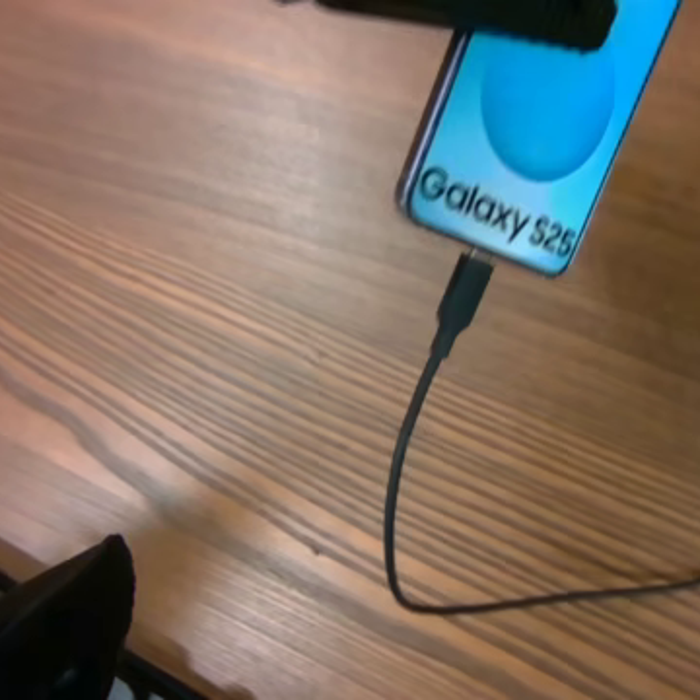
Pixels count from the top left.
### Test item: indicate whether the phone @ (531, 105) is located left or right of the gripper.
Right.

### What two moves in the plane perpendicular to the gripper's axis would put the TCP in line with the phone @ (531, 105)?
Right 2.6 cm / up 5.9 cm.

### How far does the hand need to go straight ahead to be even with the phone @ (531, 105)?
12.1 cm.

